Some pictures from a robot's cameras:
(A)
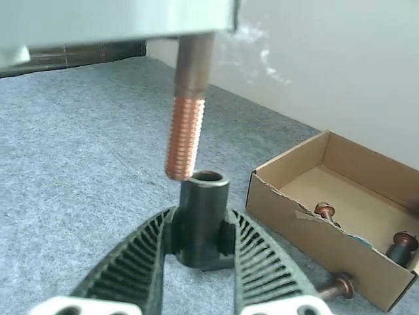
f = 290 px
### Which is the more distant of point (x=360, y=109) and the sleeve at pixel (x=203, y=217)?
point (x=360, y=109)

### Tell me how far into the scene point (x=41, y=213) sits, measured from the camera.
approximately 28.4 cm

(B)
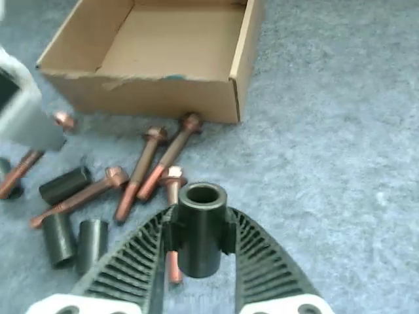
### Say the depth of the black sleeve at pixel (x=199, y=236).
approximately 11.1 cm

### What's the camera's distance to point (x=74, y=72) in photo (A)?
approximately 61.5 cm

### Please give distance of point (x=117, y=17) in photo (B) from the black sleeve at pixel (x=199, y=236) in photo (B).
approximately 27.5 cm

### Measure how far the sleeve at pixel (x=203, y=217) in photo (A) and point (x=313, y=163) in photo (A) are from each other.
approximately 30.7 cm

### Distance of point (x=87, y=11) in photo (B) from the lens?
approximately 26.0 cm

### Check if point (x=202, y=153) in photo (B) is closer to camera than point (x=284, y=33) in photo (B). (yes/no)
yes

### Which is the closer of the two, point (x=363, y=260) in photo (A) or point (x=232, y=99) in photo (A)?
point (x=363, y=260) in photo (A)

